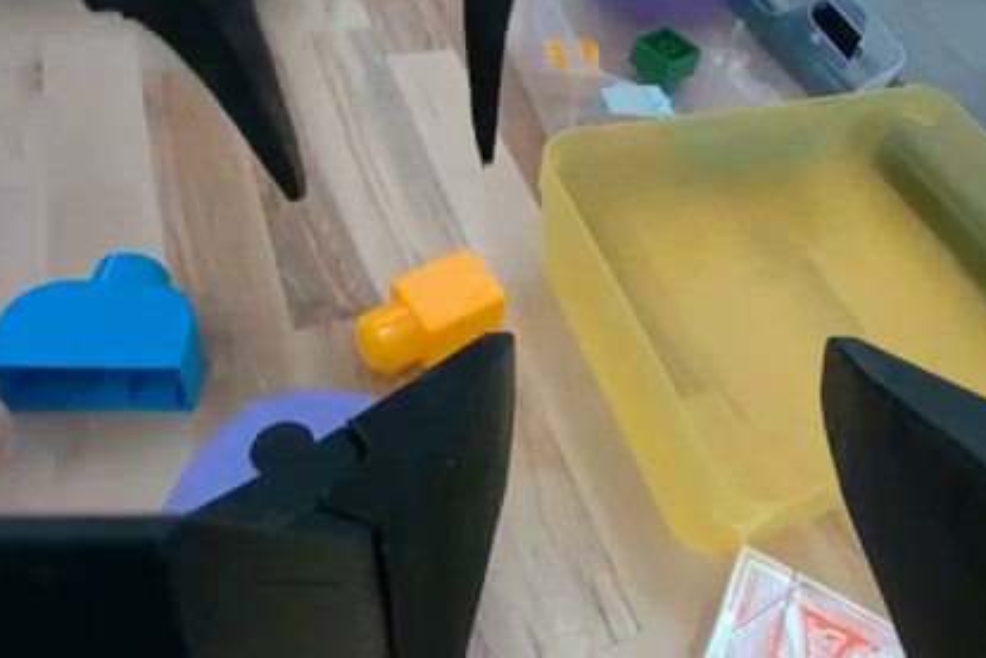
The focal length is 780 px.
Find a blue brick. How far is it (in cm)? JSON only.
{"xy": [93, 348], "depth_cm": 27.0}
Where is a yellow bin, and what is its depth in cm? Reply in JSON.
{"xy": [770, 229], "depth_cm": 43.2}
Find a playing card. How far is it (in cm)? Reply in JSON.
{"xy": [785, 621], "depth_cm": 27.0}
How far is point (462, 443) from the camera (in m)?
0.078
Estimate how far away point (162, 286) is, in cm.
30.8
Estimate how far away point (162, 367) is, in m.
0.271
